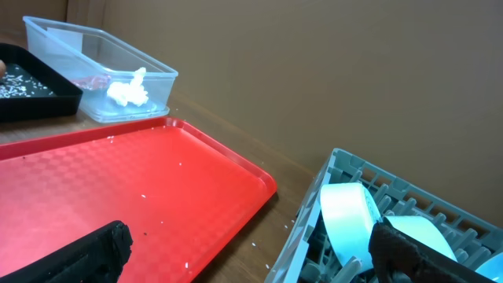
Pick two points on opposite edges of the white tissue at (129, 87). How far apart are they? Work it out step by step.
True size: about 6.8 cm
Edge pixels: (109, 89), (143, 86)
Size in the image = sqrt((143 - 109)^2 + (89 - 86)^2) = 34 px
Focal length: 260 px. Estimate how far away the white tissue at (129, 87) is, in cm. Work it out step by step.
Depth = focal length * true size / size in the image = 260 * 6.8 / 34 = 52.0 cm
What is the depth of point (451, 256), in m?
0.28
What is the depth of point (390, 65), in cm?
51.3
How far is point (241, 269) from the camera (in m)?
0.31
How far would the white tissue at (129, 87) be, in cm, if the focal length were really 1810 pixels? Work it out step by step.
Depth = focal length * true size / size in the image = 1810 * 6.8 / 34 = 362.0 cm
